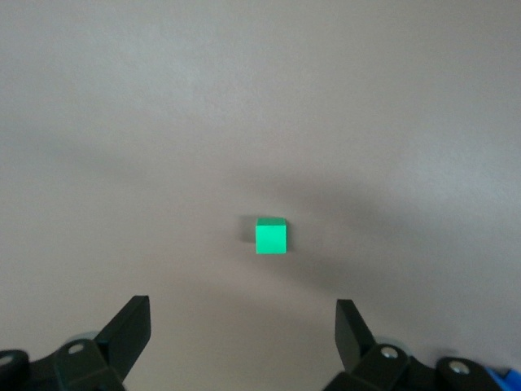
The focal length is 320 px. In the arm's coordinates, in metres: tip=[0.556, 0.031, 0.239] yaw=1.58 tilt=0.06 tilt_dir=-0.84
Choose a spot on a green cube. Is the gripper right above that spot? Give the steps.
Green cube: pixel (270, 230)
Spot straight below the gripper: (261, 231)
Offset right in the image ≈ 0.011 m
Offset up in the image ≈ 0.001 m
Image right, in the arm's axes = (cos(yaw), sin(yaw)) = (cos(1.58), sin(1.58)) = (-0.009, 1.000)
Image up, in the arm's axes = (-sin(yaw), cos(yaw)) = (-1.000, -0.009)
Move = offset right · image right + offset up · image up = 0.011 · (-0.009, 1.000) + 0.001 · (-1.000, -0.009) = (-0.001, 0.011) m
New position = tip + move = (0.556, 0.031) + (-0.001, 0.011) = (0.555, 0.042) m
Length of the move = √((-0.001)² + 0.011²) = 0.011 m
Lined up (within 0.02 m)? 0.011 < 0.02, so yes
